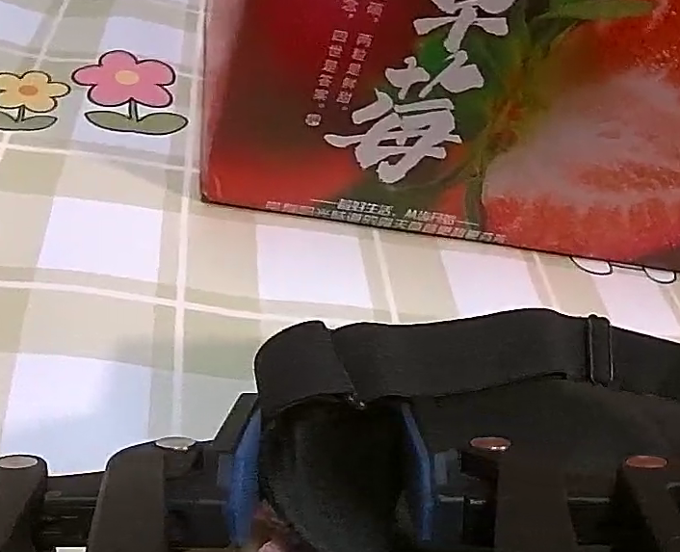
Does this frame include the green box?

No.

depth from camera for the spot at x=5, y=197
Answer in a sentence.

The z-distance from the camera to the spot at x=5, y=197 is 206 mm.

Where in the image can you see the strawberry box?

x=536, y=73

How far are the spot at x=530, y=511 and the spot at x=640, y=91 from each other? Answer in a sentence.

Between the spot at x=530, y=511 and the spot at x=640, y=91, the distance is 173 mm.

